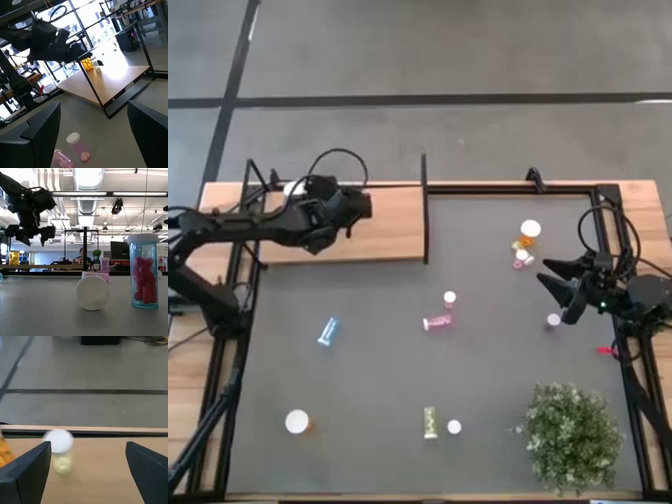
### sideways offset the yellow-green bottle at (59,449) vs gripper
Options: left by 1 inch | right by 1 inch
left by 1 inch

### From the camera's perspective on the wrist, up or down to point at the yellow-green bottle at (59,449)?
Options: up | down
down

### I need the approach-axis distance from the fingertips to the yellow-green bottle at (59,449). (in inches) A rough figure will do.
1 inch

